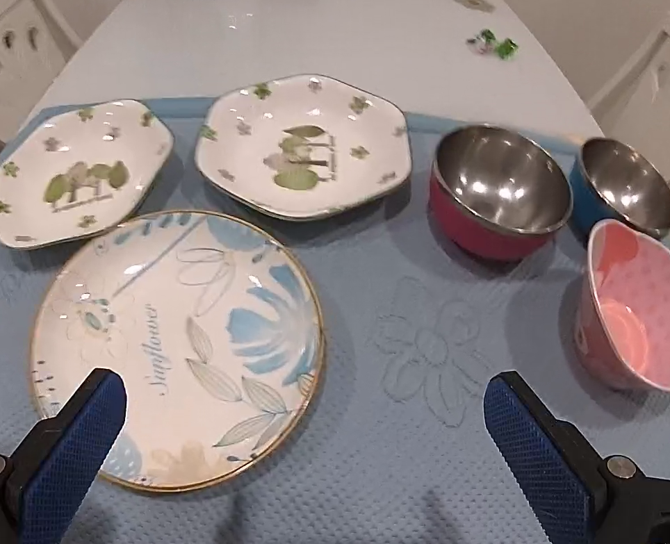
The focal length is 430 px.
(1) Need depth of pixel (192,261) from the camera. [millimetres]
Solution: The camera is 272 mm from pixel (192,261).
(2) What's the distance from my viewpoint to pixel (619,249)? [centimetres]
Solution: Estimated at 26.0 cm.
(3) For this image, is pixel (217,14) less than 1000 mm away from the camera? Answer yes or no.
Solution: yes
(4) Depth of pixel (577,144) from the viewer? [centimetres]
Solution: Its depth is about 37.4 cm.
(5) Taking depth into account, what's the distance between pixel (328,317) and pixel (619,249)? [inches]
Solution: I'd say 8.4 in.
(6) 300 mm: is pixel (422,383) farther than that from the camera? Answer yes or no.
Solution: no
